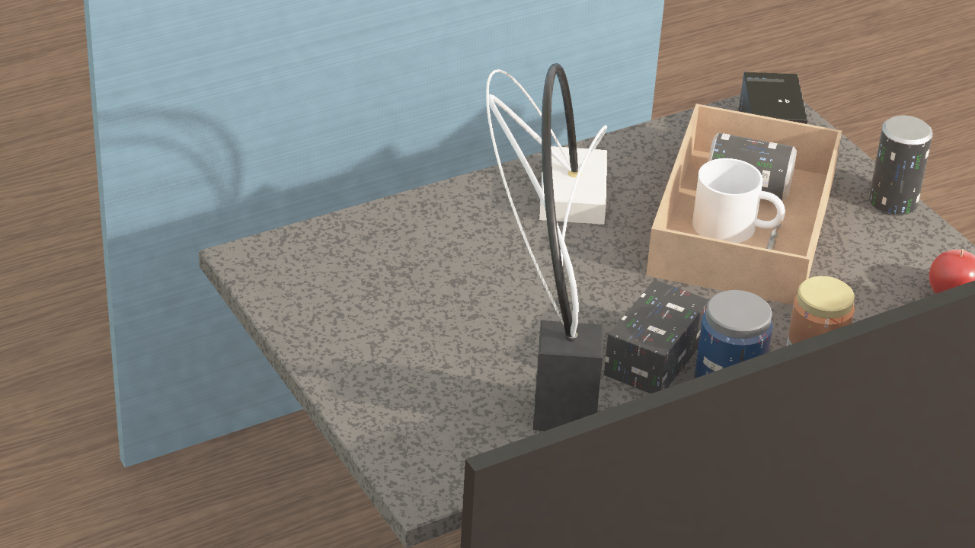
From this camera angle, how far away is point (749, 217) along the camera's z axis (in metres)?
2.794

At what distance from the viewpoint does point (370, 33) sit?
311.4 cm

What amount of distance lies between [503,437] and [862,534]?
1.465ft

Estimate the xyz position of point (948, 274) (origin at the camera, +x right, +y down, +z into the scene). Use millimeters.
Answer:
(577, 0, 2700)

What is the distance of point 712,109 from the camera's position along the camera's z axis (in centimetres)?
293.0

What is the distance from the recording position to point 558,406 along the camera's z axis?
2.483 metres

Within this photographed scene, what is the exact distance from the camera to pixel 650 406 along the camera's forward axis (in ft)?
7.273

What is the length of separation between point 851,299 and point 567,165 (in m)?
0.469

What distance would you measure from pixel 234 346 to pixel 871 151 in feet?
4.704

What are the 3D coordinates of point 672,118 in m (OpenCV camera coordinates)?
(0.260, -0.220, 3.042)

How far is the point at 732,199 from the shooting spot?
2.766 m

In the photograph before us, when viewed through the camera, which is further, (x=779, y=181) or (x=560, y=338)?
(x=779, y=181)

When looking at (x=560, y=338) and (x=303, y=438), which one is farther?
(x=303, y=438)

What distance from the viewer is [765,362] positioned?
2281mm

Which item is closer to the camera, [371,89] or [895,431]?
[895,431]

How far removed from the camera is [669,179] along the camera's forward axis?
2.794m

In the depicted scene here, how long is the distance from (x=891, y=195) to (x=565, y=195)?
435 mm
